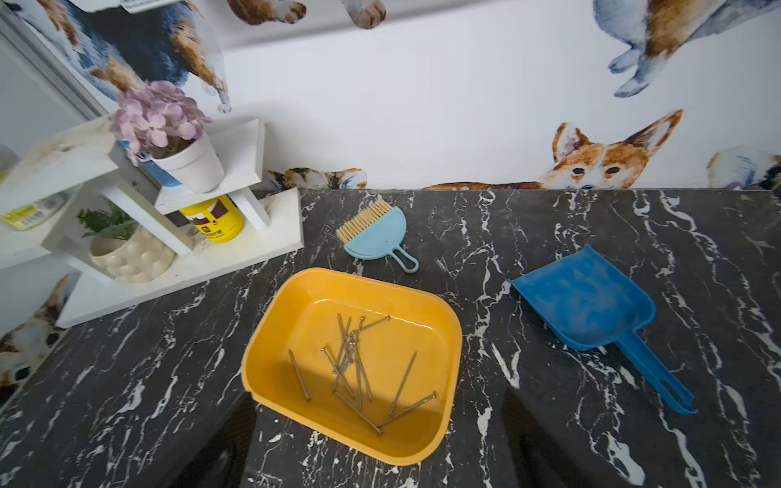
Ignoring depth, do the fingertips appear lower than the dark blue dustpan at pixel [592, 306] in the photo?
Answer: yes
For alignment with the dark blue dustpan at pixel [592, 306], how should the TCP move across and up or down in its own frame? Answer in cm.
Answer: right: 26.8 centimetres; down: 12.8 centimetres
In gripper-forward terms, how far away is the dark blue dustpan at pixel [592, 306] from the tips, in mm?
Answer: 217 millimetres
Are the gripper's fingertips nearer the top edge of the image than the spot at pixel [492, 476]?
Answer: yes
